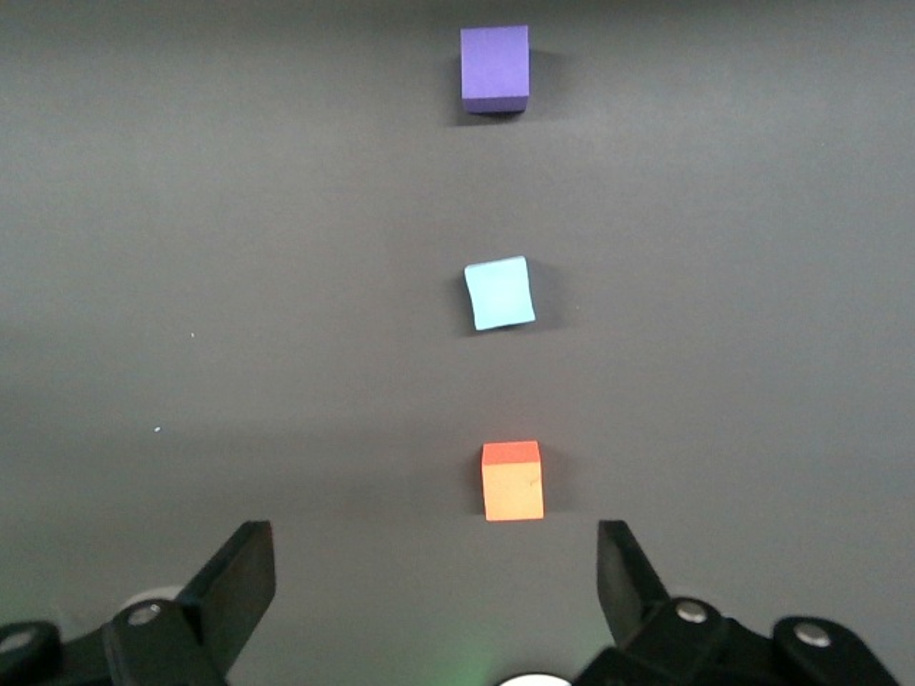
Question: How about the purple block @ (493, 53), does it exceed 100 mm across?
Answer: no

Question: how wide the orange block @ (512, 479) is? Measure in millimeters. Number only.
Answer: 59

Question: Estimate the sky-blue cube @ (496, 285)'s real width, not how big it looks in the image. Measure in millimeters. Number only.
Answer: 57

Question: How far off is the sky-blue cube @ (496, 285) from whoever took this picture? Measure in millimeters. Number only.
Answer: 541

